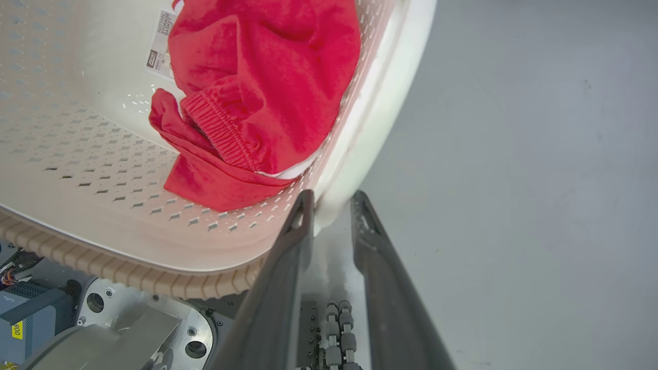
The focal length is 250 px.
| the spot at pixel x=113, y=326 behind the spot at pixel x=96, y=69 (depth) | 107 mm. |
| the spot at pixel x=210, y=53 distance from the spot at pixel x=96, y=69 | 185 mm. |
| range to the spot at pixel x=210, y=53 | 173 mm. |
